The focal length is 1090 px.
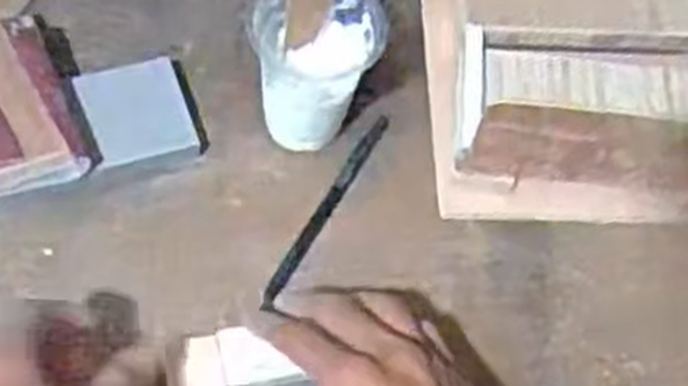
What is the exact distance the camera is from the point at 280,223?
611 mm

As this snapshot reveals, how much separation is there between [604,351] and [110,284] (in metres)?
0.269

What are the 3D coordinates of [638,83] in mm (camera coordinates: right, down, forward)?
(172, -64, 640)

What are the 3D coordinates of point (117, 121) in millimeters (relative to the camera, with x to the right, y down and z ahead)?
(-128, -40, 613)

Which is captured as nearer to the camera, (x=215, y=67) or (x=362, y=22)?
(x=362, y=22)

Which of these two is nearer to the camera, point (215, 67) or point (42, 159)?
point (42, 159)

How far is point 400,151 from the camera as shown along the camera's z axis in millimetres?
639

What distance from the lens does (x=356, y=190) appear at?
24.72 inches

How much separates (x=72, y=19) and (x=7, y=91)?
94mm

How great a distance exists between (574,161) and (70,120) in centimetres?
27.6

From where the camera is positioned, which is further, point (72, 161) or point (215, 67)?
point (215, 67)

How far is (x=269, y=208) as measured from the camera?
0.613 m

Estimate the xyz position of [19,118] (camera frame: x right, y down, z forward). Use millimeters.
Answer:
(-174, -40, 579)

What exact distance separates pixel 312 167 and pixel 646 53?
0.691 feet

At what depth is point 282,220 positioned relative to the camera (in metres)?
0.611

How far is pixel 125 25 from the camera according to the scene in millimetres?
665

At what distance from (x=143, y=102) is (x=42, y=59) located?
6.1 centimetres

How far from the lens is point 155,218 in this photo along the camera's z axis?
600 mm

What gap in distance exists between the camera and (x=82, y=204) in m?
0.596

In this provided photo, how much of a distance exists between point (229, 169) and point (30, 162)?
4.38 inches

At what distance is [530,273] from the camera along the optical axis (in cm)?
60.8
